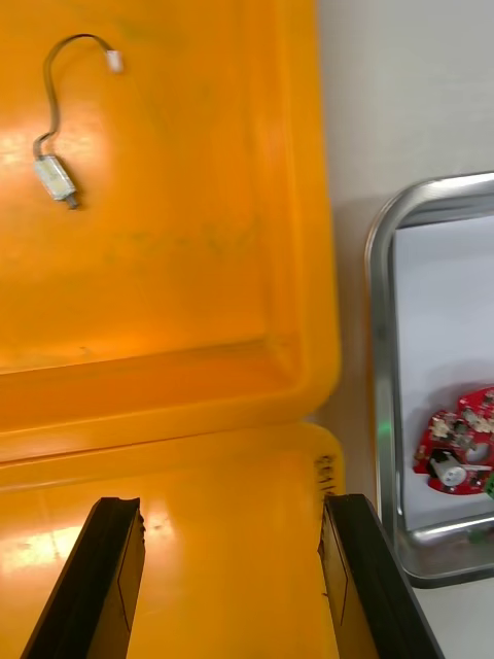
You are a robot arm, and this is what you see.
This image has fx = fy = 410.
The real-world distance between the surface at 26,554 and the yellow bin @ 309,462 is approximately 20.3 cm.
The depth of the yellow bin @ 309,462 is 19.0 cm.
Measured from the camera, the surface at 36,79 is 19.8 cm away.
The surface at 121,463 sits 18.1 cm from the camera.
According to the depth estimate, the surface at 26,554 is 25.9 cm from the camera.
